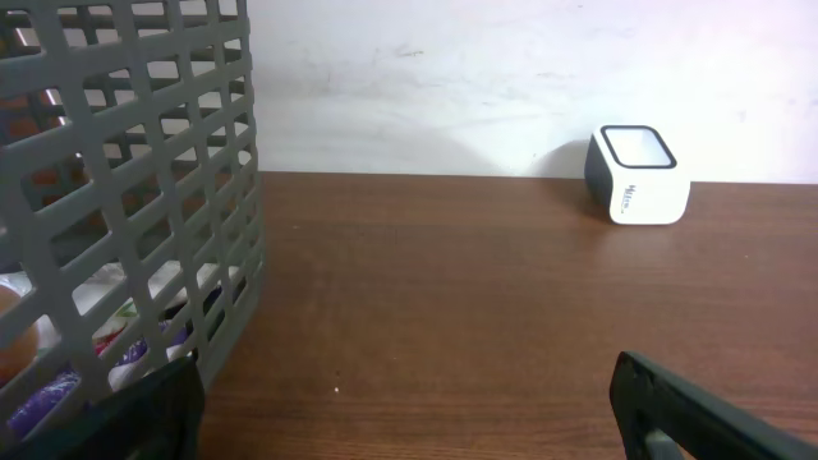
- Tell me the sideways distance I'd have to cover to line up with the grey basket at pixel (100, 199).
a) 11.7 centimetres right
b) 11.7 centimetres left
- b) 11.7 centimetres left
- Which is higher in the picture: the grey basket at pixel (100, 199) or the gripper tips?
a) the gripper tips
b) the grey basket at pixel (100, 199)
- b) the grey basket at pixel (100, 199)
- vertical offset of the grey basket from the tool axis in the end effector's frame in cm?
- 1.3 centimetres up
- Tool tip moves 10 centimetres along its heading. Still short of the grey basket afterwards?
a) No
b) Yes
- a) No
